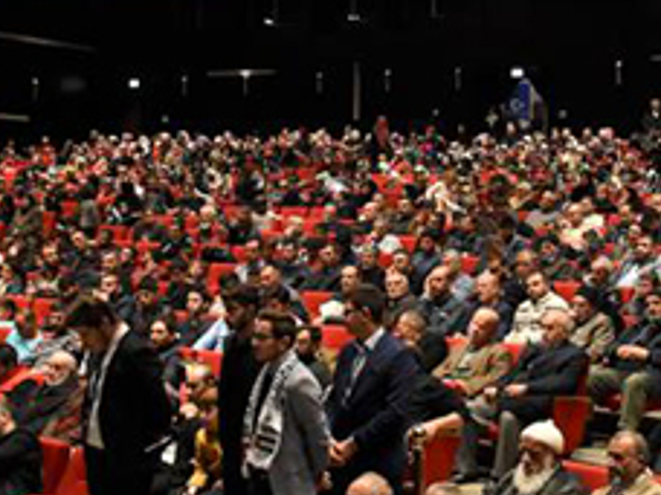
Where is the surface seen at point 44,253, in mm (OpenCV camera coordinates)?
(-2605, 57, 15436)

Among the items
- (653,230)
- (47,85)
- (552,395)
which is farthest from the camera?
(47,85)

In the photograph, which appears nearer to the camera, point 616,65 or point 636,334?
point 636,334

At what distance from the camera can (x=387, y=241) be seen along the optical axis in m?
13.6

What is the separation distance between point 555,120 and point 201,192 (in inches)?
345

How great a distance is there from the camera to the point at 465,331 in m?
10.7

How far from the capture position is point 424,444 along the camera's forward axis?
7.92 metres

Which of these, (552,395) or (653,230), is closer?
(552,395)

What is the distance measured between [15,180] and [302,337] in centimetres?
1573

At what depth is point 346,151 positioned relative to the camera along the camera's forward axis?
22.0 metres

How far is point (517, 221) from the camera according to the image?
14542mm

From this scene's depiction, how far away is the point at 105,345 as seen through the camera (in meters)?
6.53

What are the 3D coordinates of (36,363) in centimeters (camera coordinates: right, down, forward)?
(-183, 73, 1050)

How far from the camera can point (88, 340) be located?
653 centimetres

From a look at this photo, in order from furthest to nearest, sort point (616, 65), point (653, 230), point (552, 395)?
1. point (616, 65)
2. point (653, 230)
3. point (552, 395)

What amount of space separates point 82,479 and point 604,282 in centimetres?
411

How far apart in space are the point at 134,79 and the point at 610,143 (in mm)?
12983

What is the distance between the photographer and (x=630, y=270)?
11918 millimetres

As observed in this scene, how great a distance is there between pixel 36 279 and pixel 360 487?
30.3 ft

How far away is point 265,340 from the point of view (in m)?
6.23

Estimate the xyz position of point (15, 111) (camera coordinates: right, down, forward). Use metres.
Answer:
(-5.71, -2.48, 30.85)

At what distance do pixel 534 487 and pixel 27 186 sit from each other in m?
16.3

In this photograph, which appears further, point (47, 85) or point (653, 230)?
point (47, 85)
